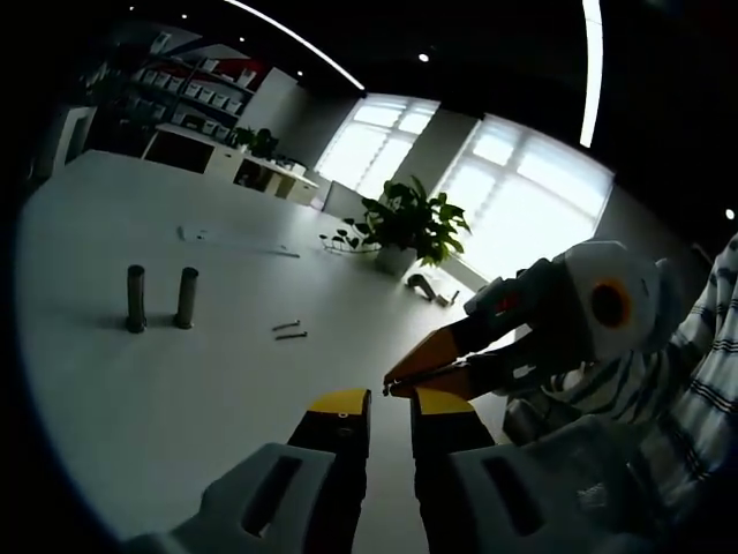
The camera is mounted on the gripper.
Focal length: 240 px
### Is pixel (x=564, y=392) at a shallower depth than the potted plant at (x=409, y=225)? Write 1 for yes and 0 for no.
1

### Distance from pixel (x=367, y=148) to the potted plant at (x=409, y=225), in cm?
My estimate is 313 cm.

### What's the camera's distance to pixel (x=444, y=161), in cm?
Roughly 256 cm.

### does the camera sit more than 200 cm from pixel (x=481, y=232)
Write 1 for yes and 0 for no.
1

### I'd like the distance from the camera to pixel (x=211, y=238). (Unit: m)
Roughly 0.38 m.

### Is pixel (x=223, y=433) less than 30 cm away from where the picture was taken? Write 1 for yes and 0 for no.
1

